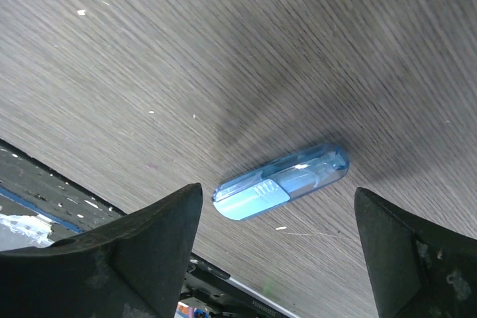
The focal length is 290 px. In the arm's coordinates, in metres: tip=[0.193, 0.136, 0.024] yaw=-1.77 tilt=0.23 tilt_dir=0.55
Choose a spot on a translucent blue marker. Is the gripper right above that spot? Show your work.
Translucent blue marker: at (297, 175)
Where the gripper would land: (276, 188)
Error right in the image ≈ 0.010 m
Error up in the image ≈ 0.010 m
Image right, in the arm's axes = (cos(yaw), sin(yaw)) = (cos(-1.77), sin(-1.77)) = (-0.198, -0.980)
Image up, in the arm's axes = (-sin(yaw), cos(yaw)) = (0.980, -0.198)
Move = error right * image right + error up * image up = 0.010 * (-0.198, -0.980) + 0.010 * (0.980, -0.198) = (0.008, -0.012) m
Goal = tip + move = (0.193, 0.136) + (0.008, -0.012) = (0.201, 0.124) m
Length of the move = sqrt(0.008^2 + (-0.012)^2) = 0.014 m
Lined up (within 0.02 m)? 0.014 < 0.02, so yes
